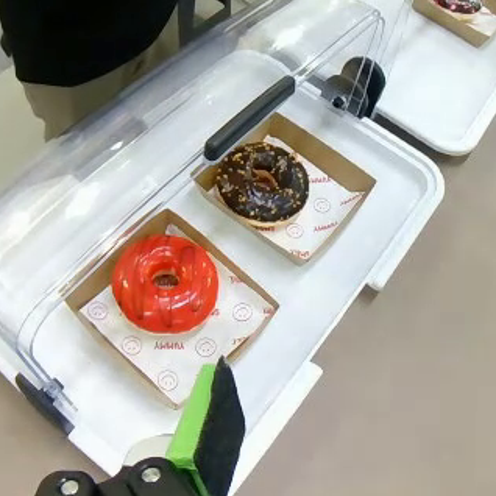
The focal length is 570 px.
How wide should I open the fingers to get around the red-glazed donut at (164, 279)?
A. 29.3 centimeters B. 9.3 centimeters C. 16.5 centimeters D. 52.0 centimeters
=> B
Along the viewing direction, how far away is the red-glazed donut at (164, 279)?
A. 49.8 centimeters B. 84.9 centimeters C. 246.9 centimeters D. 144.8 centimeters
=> A
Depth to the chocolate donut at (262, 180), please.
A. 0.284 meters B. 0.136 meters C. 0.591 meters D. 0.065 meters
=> C
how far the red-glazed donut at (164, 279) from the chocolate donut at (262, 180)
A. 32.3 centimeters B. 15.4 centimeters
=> B
